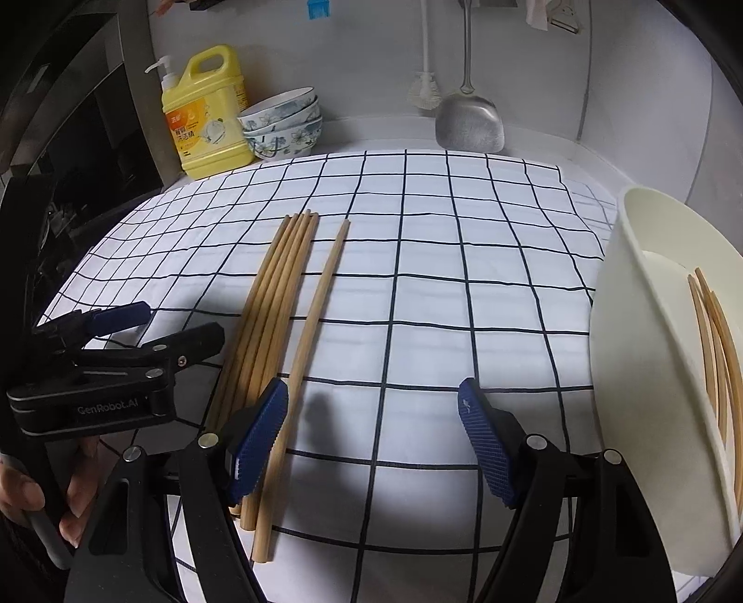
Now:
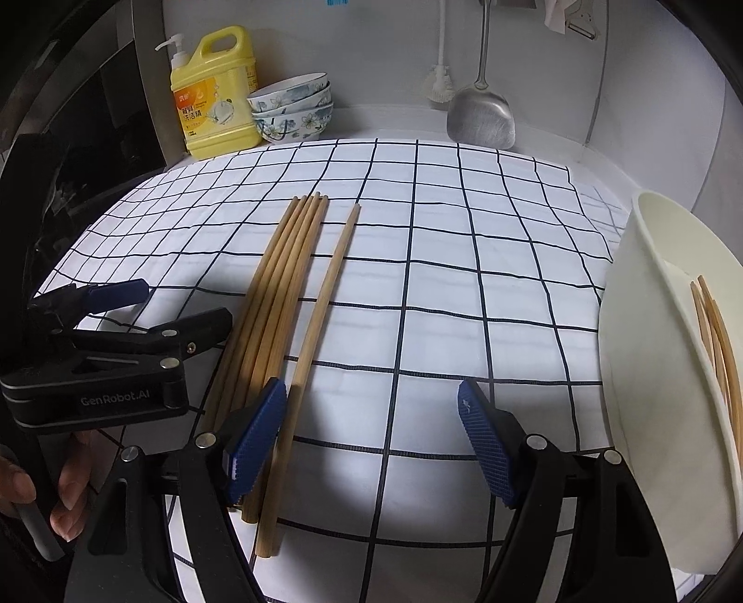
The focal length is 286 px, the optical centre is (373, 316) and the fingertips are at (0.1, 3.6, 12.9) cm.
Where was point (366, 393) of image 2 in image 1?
[355, 407]
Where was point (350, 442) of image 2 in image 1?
[341, 454]
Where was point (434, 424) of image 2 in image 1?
[422, 435]
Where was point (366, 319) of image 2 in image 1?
[355, 335]
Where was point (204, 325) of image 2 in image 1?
[194, 339]
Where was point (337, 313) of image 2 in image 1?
[327, 330]
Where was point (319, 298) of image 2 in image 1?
[309, 316]
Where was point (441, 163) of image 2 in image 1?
[430, 171]
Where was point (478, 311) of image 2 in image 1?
[465, 322]
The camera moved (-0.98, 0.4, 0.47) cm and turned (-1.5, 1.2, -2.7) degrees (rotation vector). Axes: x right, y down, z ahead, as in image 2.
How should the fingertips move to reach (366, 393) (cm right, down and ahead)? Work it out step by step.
In image 1: (355, 407)
Lens distortion: small
Corrected for the turn = (355, 407) rotated by (1.5, -1.2, 2.7) degrees = (345, 398)
Shift in x = 345 - 366 = -21 px
Pixels from centre = 345 - 373 = -28 px
Depth = (focal length · move right - pixels from centre · move ahead) / shift = (286 · (-0.98) - (-28) · 0.47) / (-21) = (-280.28 - (-13.16)) / (-21) = -267.12 / (-21) = 12.7 cm
Right of the camera = (x - centre x) · depth / focal length = (366 - 373) · 12.7 / 286 = -0.3 cm
Down from the camera = (y - centre y) · depth / focal length = (393 - 316) · 12.7 / 286 = 3.4 cm
From the fingertips = (right, down, depth) - fingertips = (-0.3, 3.4, 12.7) - (0.1, 3.6, 12.9) = (-0.4, -0.2, -0.2) cm
Between the fingers? yes
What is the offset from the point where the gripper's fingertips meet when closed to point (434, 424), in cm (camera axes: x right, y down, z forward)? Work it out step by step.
In image 1: (422, 435)
Lens distortion: small
Corrected for the turn = (422, 435) rotated by (1.5, -1.2, 2.7) degrees = (410, 428)
Shift in x = 410 - 434 = -24 px
Pixels from centre = 410 - 373 = 37 px
Depth = (focal length · move right - pixels from centre · move ahead) / shift = (286 · (-0.98) - 37 · 0.47) / (-24) = (-280.28 - 17.39) / (-24) = -297.67 / (-24) = 12.4 cm
Right of the camera ≈ 2.9 cm
Down from the camera ≈ 5.0 cm
From the fingertips = (right, down, depth) - fingertips = (2.9, 5.0, 12.4) - (0.1, 3.6, 12.9) = (2.8, 1.4, -0.5) cm
Between the fingers? maybe
